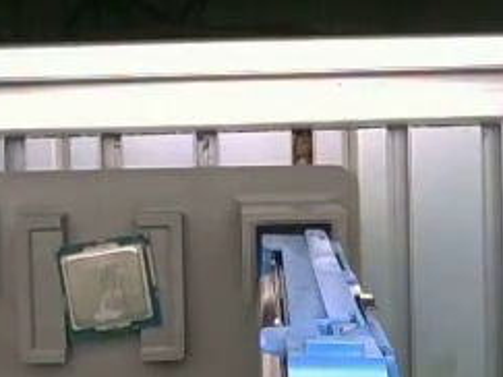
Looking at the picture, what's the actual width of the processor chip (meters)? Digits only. 0.035
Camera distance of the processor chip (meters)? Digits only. 0.319
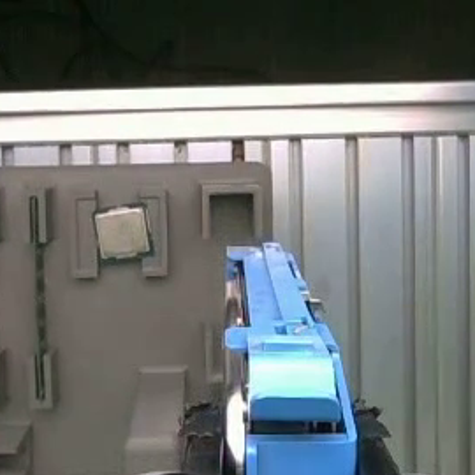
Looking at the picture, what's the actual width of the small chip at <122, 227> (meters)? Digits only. 0.035
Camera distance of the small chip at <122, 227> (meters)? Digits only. 0.463
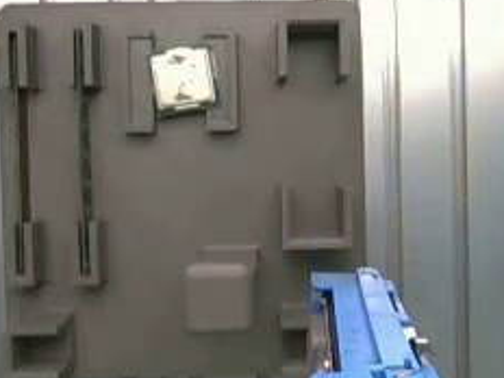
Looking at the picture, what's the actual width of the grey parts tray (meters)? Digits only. 0.204
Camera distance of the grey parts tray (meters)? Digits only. 0.492
